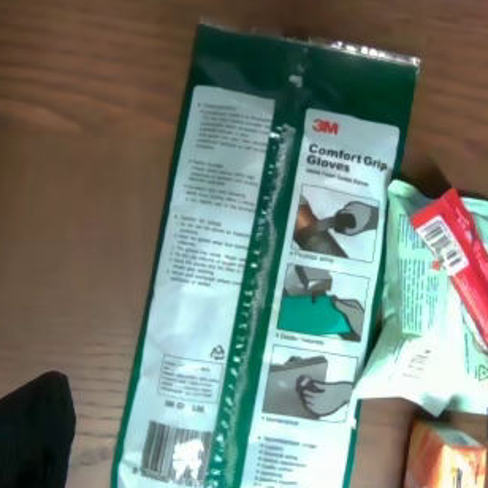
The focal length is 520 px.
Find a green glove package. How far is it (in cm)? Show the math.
Position in the image: (274, 252)
Endpoints: (154, 262), (378, 299)
Apparent span = √((378 - 154)² + (299 - 262)²) = 227 px
True span ≈ 13.2 cm
Distance from the camera = focal length · true span / apparent span = 520 · 13.2 / 227 = 30.2 cm
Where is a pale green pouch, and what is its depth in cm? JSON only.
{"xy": [441, 308], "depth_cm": 28.8}
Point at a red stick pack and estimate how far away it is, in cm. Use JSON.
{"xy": [482, 292], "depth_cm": 29.3}
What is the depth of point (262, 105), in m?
0.309
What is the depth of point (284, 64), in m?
0.315
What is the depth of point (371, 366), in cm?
29.4
